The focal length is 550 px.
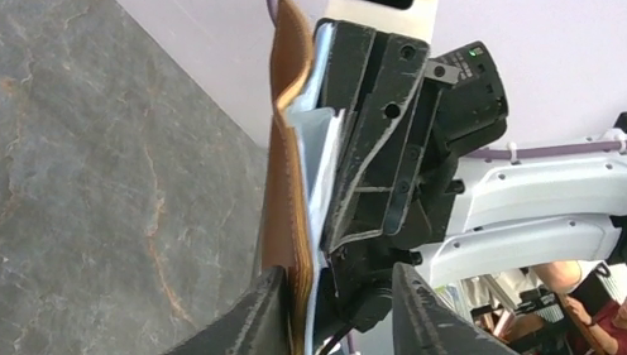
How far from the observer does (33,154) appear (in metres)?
0.406

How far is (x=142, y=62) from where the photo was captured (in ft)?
2.006

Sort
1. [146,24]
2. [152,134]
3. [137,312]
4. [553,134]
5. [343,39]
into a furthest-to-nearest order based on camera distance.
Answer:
[553,134], [146,24], [152,134], [137,312], [343,39]

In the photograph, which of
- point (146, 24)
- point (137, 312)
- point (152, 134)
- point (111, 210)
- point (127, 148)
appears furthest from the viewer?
point (146, 24)

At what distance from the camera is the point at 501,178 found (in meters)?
0.416

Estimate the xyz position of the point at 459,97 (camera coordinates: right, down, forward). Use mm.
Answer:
(95, -51, 351)

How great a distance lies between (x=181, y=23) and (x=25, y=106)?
303 millimetres

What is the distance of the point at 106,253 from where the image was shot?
1.334 ft

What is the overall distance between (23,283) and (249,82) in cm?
44.8

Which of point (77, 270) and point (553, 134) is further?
point (553, 134)

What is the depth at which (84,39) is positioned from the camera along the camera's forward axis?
1.787 feet

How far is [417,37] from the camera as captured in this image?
291 millimetres

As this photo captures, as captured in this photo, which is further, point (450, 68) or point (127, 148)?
point (127, 148)

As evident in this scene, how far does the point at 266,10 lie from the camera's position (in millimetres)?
688

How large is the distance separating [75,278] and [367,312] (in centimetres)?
22.7

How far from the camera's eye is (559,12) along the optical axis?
2.218 feet

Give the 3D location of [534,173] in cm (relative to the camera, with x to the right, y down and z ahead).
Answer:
(17.3, -0.3, 41.9)

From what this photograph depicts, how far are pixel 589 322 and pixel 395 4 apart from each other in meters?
3.357

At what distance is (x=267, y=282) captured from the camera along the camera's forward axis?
0.409ft

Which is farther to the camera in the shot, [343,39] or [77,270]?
[77,270]

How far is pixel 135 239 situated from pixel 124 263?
29 millimetres

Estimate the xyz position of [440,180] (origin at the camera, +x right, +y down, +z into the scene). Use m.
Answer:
(0.091, 0.002, 0.388)

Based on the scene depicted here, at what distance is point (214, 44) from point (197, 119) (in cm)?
12.5
